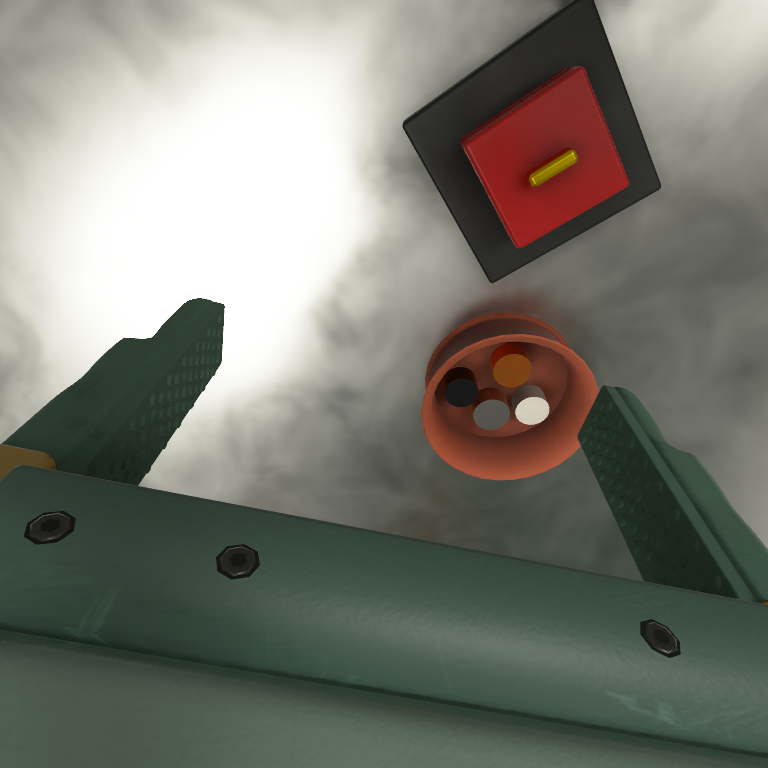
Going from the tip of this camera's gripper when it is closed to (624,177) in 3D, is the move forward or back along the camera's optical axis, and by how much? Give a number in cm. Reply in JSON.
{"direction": "forward", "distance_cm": 6.2}

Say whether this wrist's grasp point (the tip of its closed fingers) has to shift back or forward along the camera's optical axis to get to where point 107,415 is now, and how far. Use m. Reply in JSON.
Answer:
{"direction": "back", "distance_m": 0.059}

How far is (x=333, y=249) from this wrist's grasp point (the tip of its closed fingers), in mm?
152

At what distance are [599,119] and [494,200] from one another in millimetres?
49

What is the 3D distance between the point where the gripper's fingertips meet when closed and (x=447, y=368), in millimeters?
127

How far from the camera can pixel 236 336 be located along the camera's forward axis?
0.312 metres

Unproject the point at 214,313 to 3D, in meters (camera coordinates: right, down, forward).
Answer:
(-0.045, -0.019, 0.137)

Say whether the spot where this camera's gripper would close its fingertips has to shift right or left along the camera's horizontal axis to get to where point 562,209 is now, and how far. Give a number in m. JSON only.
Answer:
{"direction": "right", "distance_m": 0.069}

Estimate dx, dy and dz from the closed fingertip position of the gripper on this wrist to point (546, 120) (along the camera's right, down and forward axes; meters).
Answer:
(0.057, -0.102, 0.052)

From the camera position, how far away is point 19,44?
240 mm

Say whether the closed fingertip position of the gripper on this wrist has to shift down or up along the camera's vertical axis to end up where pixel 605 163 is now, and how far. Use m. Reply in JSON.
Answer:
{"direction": "up", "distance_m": 0.088}

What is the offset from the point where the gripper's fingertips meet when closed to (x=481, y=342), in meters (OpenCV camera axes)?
(0.043, -0.018, 0.113)

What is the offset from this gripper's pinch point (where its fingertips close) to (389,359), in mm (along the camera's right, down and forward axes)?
(-5, -12, 162)

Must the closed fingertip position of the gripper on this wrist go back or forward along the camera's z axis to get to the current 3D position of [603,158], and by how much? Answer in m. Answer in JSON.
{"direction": "forward", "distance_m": 0.058}

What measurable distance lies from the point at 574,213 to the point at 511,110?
0.050 meters

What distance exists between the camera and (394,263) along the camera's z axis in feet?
0.932

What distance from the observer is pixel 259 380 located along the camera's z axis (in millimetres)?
327

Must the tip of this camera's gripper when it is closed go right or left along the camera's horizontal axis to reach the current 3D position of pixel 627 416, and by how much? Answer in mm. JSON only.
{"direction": "right", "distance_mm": 57}

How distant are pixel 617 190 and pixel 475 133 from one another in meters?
0.065

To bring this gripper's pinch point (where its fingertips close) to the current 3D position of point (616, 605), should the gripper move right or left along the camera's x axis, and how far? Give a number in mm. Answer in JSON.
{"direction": "right", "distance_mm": 21}
